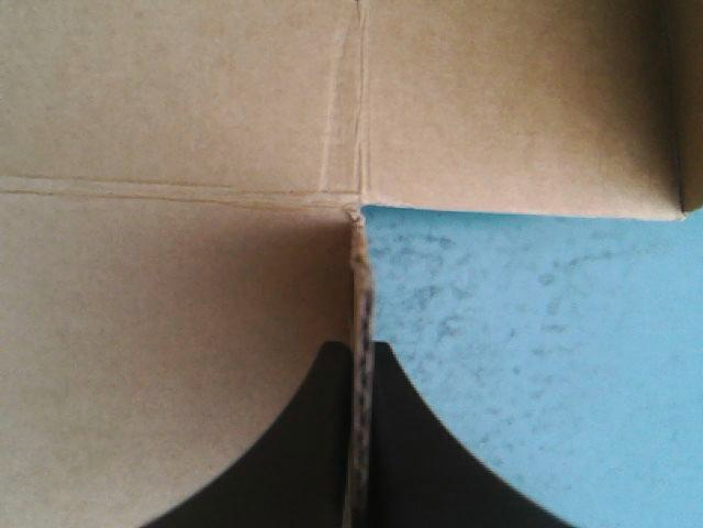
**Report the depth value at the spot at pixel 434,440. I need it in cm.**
8.0 cm

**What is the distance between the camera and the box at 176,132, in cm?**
16.4 cm

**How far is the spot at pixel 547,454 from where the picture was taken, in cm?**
20.3 cm

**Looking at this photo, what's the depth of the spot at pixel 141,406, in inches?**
6.4 in

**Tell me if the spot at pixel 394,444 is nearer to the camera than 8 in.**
yes

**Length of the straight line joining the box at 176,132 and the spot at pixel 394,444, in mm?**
120 mm

